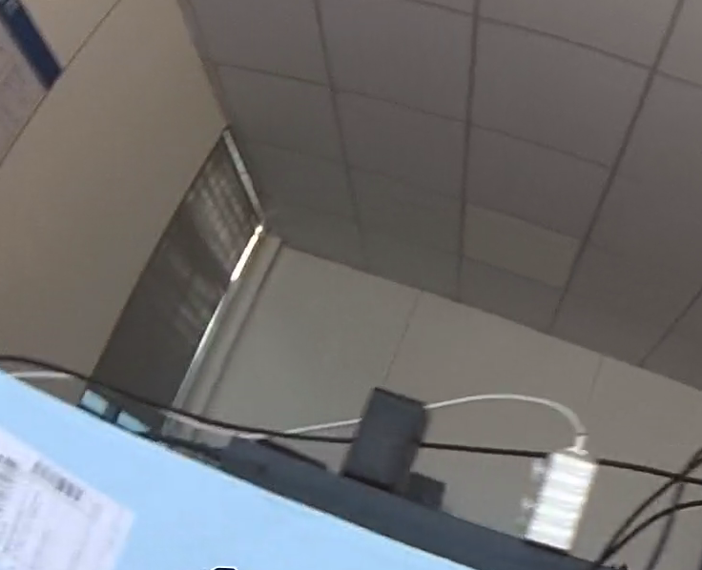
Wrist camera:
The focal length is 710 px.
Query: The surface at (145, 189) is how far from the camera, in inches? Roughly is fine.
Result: 120 in
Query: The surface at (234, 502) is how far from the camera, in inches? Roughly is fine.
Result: 14 in
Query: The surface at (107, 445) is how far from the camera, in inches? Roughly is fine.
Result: 15 in
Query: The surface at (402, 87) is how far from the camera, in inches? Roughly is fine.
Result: 108 in
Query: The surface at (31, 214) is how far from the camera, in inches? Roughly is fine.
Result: 94 in
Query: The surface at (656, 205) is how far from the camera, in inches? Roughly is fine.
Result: 104 in
